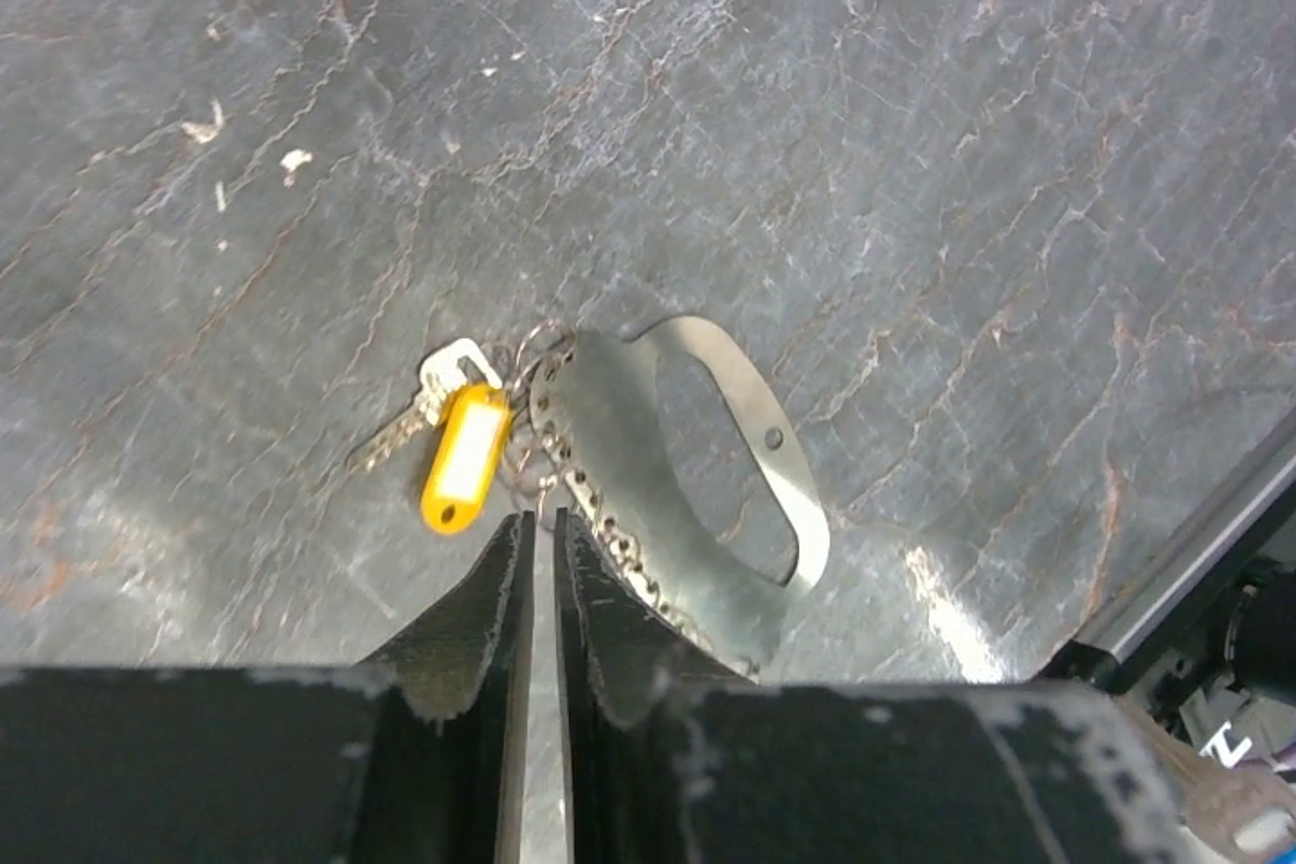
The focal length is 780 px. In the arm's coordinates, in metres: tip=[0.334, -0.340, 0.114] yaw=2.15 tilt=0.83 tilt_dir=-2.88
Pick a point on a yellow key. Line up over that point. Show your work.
Yellow key: pixel (474, 440)
Spot straight below the gripper: (443, 465)
Gap right in the picture ~ 0.011 m
Gap up in the picture ~ 0.007 m
Picture right, in the arm's axes = (cos(yaw), sin(yaw)) = (cos(2.15), sin(2.15)) = (-0.547, 0.837)
Picture up, in the arm's axes = (-sin(yaw), cos(yaw)) = (-0.837, -0.547)
Move = gap right * picture right + gap up * picture up = 0.011 * (-0.547, 0.837) + 0.007 * (-0.837, -0.547) = (-0.012, 0.005) m
Goal = tip + move = (0.334, -0.340) + (-0.012, 0.005) = (0.322, -0.335) m
Length of the move = sqrt((-0.012)**2 + 0.005**2) = 0.013 m
Lined up before moving (within 0.02 m)? 0.013 < 0.02, so yes
